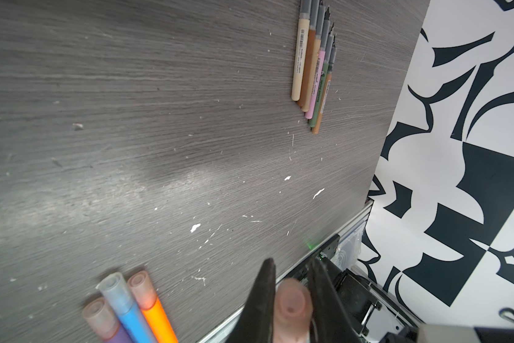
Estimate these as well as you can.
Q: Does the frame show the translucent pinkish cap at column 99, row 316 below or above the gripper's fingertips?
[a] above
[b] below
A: [b] below
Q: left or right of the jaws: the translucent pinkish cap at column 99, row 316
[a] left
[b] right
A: [a] left
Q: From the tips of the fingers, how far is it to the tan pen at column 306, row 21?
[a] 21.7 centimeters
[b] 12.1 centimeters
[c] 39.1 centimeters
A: [a] 21.7 centimeters
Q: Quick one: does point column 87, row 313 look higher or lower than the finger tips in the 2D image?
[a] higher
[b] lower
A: [b] lower
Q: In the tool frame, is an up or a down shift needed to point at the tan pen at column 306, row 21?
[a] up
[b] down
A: [a] up
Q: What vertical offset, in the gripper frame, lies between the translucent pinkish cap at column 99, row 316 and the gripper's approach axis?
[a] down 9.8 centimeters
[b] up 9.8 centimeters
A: [a] down 9.8 centimeters
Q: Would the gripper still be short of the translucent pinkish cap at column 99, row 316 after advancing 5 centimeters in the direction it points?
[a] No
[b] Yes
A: [a] No
